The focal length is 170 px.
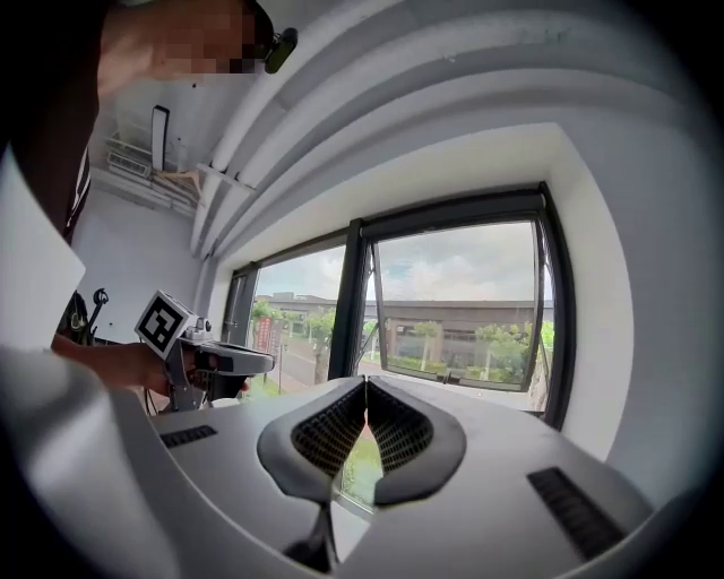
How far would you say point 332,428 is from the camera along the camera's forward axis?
2.80 inches

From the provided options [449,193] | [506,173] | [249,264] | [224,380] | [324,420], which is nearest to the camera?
[324,420]

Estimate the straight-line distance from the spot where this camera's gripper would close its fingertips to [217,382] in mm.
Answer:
228

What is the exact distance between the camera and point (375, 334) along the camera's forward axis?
0.984 metres

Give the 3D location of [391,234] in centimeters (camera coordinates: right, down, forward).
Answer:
(13.4, -29.2, 81.1)

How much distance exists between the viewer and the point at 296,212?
88.0 centimetres

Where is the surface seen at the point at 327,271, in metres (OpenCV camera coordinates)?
(-0.265, -0.154, 1.188)

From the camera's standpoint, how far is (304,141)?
2.111ft

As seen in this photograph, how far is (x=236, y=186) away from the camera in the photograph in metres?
0.881

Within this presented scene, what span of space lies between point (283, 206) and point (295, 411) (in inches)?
48.28

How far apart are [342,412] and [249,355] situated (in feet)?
0.591

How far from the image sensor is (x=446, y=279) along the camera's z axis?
2.538 feet

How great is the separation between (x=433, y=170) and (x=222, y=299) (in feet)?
10.551

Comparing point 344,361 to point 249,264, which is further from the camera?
point 249,264

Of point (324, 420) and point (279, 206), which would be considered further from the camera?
point (279, 206)

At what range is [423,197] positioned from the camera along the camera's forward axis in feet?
2.211

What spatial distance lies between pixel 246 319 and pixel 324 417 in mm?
2356

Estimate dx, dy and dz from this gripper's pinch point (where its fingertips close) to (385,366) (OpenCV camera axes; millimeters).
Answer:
(132, 396, 888)

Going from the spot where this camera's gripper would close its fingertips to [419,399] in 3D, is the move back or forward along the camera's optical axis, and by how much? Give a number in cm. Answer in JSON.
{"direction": "back", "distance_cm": 3.6}

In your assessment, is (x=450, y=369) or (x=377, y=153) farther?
(x=450, y=369)

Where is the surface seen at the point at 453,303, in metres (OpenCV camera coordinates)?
(0.433, 0.049, 0.782)

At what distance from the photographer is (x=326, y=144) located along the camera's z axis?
65.8 cm

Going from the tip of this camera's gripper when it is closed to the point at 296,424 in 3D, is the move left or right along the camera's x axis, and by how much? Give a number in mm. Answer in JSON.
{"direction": "left", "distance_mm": 19}

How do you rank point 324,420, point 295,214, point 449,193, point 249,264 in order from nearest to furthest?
point 324,420
point 449,193
point 295,214
point 249,264

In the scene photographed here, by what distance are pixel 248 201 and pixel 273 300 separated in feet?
3.104

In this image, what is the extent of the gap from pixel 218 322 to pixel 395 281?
295.2 cm

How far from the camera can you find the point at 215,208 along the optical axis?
1131mm
